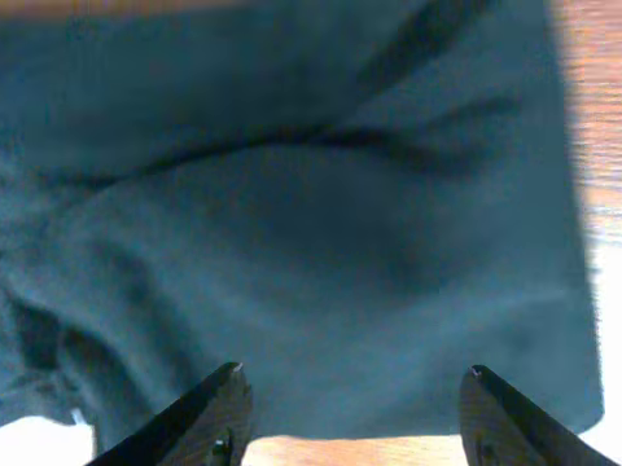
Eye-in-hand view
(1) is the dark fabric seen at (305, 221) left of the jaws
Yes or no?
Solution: yes
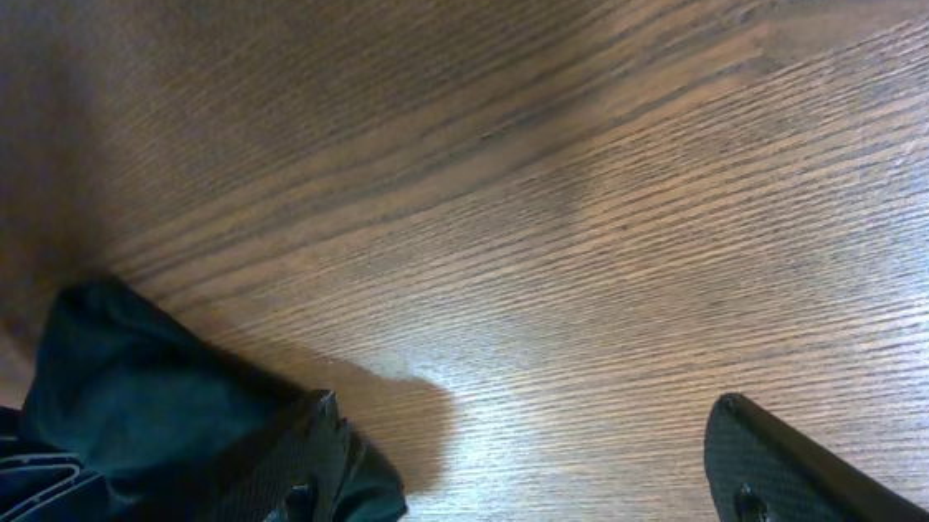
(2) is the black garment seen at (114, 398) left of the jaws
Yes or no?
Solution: yes
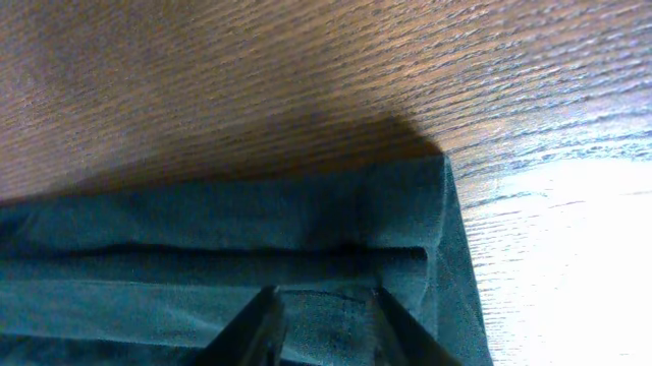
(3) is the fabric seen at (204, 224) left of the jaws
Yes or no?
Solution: yes
